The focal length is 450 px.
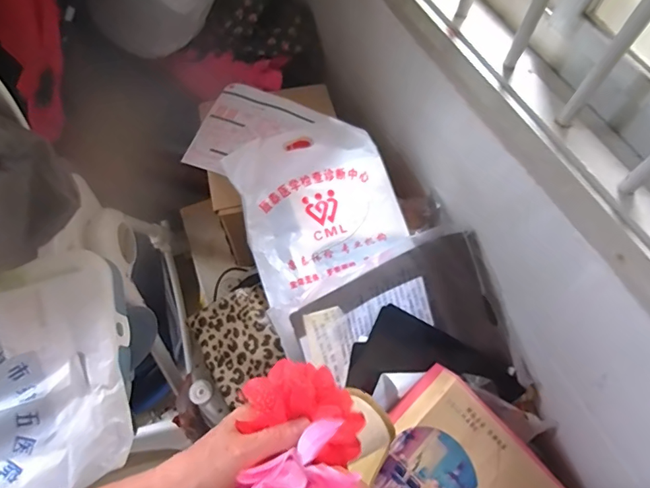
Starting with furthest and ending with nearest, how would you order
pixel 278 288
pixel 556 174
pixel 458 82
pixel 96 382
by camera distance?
pixel 278 288
pixel 458 82
pixel 556 174
pixel 96 382

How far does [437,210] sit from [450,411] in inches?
16.13

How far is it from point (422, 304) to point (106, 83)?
943 millimetres

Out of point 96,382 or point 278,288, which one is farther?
point 278,288

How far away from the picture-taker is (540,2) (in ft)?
2.016

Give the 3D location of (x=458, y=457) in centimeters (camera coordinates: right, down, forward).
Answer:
(25.5, 40.7, 88.1)

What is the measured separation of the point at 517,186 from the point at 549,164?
320 mm

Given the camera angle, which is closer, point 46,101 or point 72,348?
point 72,348

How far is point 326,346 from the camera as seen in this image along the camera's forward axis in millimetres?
828

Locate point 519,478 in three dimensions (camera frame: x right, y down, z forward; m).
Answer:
(0.382, 0.459, 0.909)

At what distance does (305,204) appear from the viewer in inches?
36.65

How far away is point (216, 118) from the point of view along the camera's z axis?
3.427 ft

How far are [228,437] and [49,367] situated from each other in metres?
0.361

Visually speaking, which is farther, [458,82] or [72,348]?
[458,82]

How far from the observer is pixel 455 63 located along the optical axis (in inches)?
29.92

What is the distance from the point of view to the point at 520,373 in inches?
37.40

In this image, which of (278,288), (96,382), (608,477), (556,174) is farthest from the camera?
(608,477)

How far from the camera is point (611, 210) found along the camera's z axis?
629 mm

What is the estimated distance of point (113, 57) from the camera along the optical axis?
44.03 inches

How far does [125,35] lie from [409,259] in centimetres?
85.7

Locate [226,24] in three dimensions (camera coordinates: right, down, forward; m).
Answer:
(-0.242, -0.535, 1.094)

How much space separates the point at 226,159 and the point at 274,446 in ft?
2.261

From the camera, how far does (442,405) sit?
865 mm
